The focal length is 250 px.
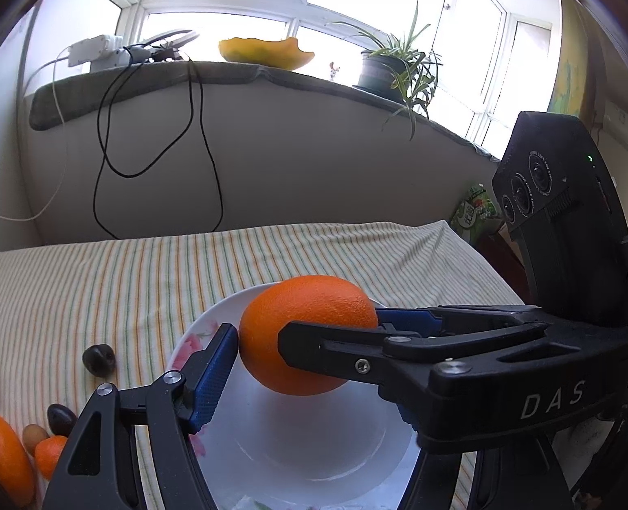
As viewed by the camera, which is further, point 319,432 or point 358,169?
point 358,169

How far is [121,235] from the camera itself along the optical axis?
1.228ft

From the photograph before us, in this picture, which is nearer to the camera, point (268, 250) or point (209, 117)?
point (268, 250)

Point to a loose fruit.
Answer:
(11, 447)

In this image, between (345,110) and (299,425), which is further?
(345,110)

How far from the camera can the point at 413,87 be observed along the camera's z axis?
1.134ft

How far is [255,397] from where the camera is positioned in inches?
5.38

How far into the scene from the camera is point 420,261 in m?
0.316

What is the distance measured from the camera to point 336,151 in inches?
18.48

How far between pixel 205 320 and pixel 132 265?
121 mm

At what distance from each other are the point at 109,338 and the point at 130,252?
101 mm

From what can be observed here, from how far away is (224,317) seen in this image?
15.3cm

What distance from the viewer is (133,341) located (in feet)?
0.464

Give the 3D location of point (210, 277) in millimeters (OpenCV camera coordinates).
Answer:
(-94, 20, 212)

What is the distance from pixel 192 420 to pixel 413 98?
495 mm

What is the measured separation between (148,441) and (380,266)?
0.282 m

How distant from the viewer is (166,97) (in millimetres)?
274

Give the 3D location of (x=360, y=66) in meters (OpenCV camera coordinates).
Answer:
(0.119, -0.475, 0.489)
